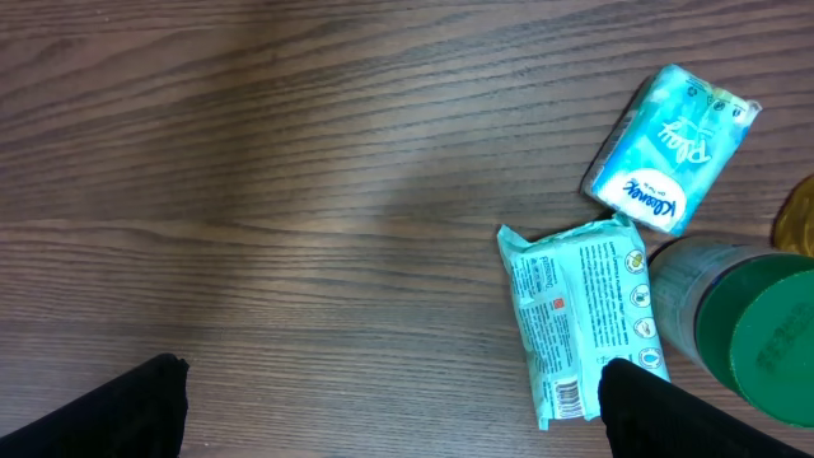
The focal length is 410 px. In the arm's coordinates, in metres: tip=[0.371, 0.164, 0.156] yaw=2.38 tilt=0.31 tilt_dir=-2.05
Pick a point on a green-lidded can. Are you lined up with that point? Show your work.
Green-lidded can: pixel (733, 290)
Spot straight below the gripper: (428, 249)
Error right in the image ≈ 0.129 m
Error up in the image ≈ -0.001 m
Image right, in the arm's axes = (cos(yaw), sin(yaw)) = (cos(2.38), sin(2.38)) = (-0.724, 0.690)
Image up, in the arm's axes = (-sin(yaw), cos(yaw)) = (-0.690, -0.724)
Move = error right · image right + error up · image up = 0.129 · (-0.724, 0.690) + (-0.001) · (-0.690, -0.724) = (-0.093, 0.090) m
New position = tip + move = (0.371, 0.164) + (-0.093, 0.090) = (0.278, 0.254) m
Distance to move = √((-0.093)² + 0.090²) = 0.129 m
Lined up (within 0.02 m)? 0.129 ≥ 0.02, so no
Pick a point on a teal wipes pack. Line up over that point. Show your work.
Teal wipes pack: pixel (578, 272)
Spot straight below the gripper: (428, 249)
Error right in the image ≈ 0.080 m
Error up in the image ≈ -0.006 m
Image right, in the arm's axes = (cos(yaw), sin(yaw)) = (cos(2.38), sin(2.38)) = (-0.724, 0.690)
Image up, in the arm's axes = (-sin(yaw), cos(yaw)) = (-0.690, -0.724)
Move = error right · image right + error up · image up = 0.080 · (-0.724, 0.690) + (-0.006) · (-0.690, -0.724) = (-0.054, 0.060) m
New position = tip + move = (0.371, 0.164) + (-0.054, 0.060) = (0.317, 0.224) m
Distance to move = √((-0.054)² + 0.060²) = 0.081 m
Lined up before moving (within 0.02 m)? 0.081 ≥ 0.02, so no
